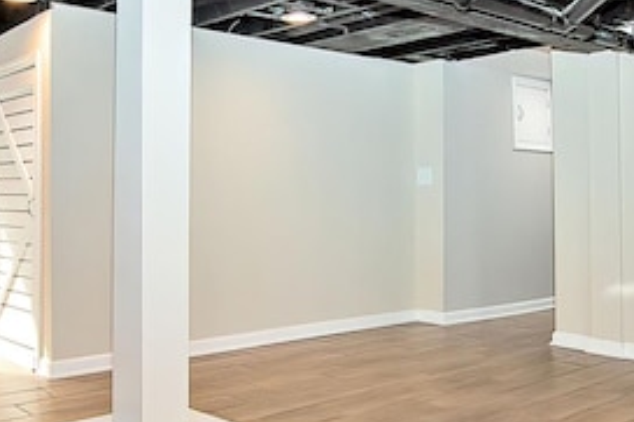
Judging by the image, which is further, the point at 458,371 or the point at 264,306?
the point at 264,306

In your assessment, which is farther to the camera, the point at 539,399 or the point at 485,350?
the point at 485,350

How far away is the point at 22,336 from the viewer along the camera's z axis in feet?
15.5

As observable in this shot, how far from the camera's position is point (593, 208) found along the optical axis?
5.28m

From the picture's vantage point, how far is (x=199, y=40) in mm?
5098

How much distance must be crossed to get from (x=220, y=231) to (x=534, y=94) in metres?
3.50

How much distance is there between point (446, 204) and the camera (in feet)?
20.8

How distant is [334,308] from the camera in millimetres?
5906

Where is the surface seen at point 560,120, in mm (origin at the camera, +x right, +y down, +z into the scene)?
(1692, -630, 5497)

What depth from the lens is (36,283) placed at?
4550mm

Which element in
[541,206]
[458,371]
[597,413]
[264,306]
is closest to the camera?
[597,413]

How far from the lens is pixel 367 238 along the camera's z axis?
6.14m

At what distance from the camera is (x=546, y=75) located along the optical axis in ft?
23.8

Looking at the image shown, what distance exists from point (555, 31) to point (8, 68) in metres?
3.30

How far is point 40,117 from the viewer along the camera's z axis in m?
4.49

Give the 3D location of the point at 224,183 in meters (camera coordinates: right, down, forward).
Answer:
(-0.63, -0.19, 5.26)

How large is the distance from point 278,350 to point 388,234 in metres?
1.55

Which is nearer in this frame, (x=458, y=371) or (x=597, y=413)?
(x=597, y=413)

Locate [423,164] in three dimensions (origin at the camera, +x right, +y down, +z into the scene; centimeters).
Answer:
(87, -38, 645)

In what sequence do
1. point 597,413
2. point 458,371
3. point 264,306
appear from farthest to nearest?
1. point 264,306
2. point 458,371
3. point 597,413

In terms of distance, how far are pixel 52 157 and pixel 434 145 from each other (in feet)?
10.3

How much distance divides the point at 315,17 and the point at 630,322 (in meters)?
2.83

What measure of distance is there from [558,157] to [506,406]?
225 cm
